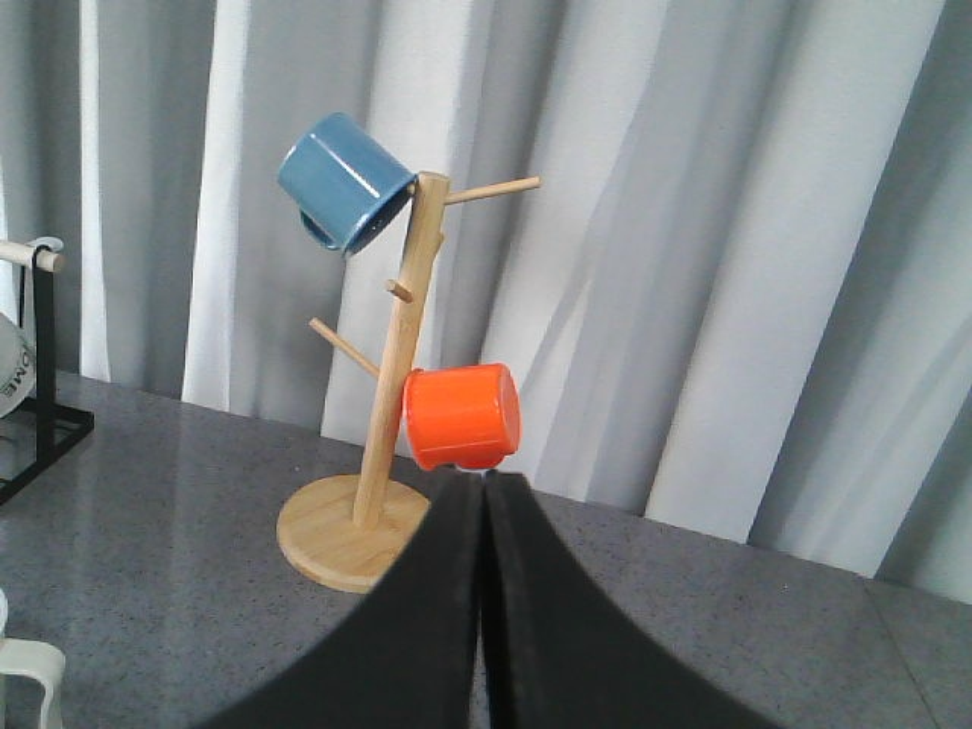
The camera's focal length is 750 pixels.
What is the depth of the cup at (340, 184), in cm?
47.0
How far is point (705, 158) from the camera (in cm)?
60.3
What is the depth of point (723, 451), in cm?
65.7
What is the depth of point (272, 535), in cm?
56.8
